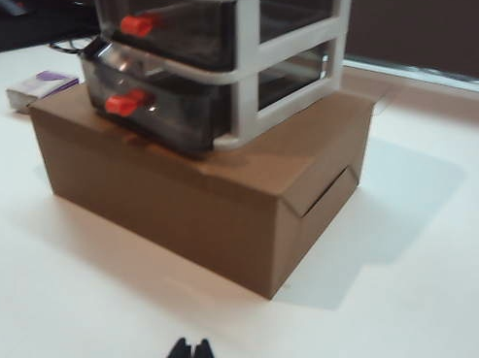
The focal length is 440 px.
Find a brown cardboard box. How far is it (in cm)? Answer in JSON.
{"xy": [242, 211], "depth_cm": 28.0}
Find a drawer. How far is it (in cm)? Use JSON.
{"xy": [179, 112], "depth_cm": 27.4}
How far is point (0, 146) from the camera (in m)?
0.48
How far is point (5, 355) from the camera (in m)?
0.27
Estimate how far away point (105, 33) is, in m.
0.30
